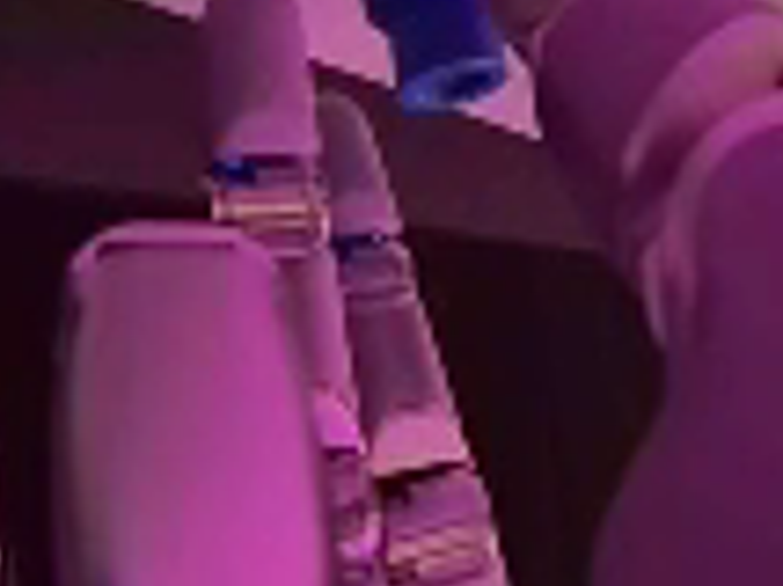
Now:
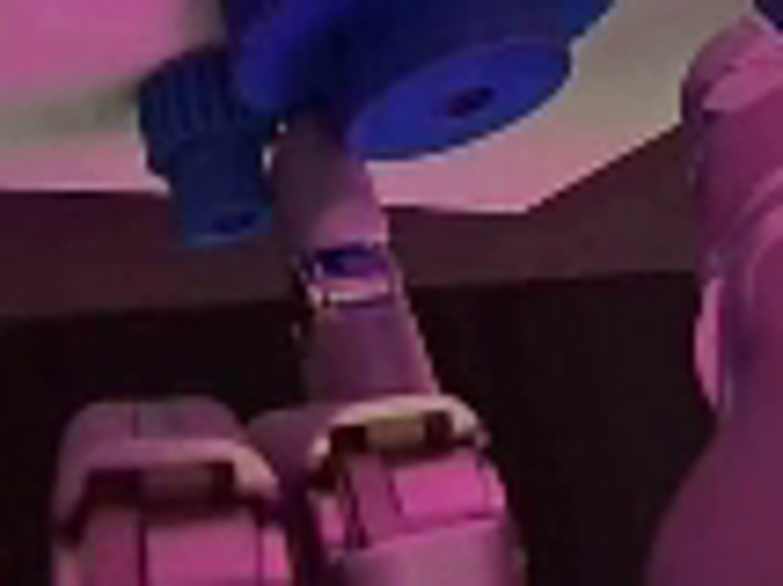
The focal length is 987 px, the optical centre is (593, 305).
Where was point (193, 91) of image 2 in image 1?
out of view
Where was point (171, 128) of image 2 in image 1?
out of view
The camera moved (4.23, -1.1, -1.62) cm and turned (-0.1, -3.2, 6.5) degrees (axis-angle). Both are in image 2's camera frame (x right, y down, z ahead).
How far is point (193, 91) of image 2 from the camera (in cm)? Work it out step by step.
Same point in image 1: out of view, so can't triangulate
Depth by eye ≈ 14.0 cm
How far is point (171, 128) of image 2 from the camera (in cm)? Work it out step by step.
Same point in image 1: out of view, so can't triangulate
Depth by eye ≈ 14.0 cm
